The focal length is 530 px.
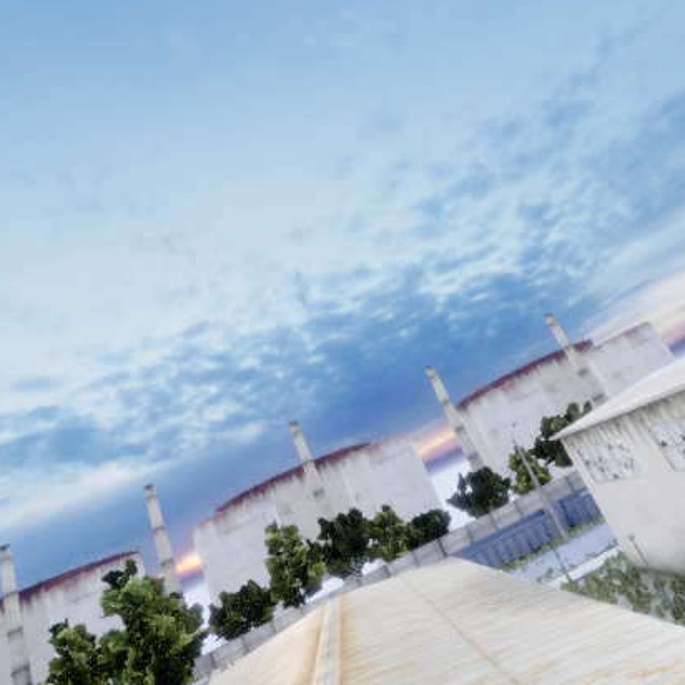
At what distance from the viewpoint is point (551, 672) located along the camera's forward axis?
9.92 metres

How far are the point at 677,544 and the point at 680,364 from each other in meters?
8.93

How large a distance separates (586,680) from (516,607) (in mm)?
6167

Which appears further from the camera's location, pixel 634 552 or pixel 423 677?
pixel 634 552

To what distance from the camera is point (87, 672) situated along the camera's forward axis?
23.3m

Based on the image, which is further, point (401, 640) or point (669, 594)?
point (669, 594)

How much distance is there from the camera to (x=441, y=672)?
11910 mm

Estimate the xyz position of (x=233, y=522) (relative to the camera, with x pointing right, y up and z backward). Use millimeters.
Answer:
(-16086, -26095, -84257)

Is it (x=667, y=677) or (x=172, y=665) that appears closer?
(x=667, y=677)

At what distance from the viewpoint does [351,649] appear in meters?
16.7

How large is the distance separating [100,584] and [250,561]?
21.4 m

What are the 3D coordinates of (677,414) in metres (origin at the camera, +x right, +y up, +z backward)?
(13.85, -2.83, -22.18)

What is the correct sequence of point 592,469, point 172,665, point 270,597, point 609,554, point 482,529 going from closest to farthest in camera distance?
1. point 172,665
2. point 592,469
3. point 609,554
4. point 482,529
5. point 270,597

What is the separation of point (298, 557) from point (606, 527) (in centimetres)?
2917

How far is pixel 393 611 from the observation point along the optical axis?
20.4 meters

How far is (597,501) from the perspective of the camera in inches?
1277

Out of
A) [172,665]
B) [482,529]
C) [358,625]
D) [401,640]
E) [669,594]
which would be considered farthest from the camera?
[482,529]

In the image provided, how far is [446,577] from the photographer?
23697 millimetres

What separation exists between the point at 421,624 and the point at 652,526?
678 inches

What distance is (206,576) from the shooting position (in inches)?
3346

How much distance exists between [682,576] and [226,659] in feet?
134

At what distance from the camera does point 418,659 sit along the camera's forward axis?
1342 centimetres

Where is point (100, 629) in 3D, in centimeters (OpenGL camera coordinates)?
(-3331, -3877, -8066)
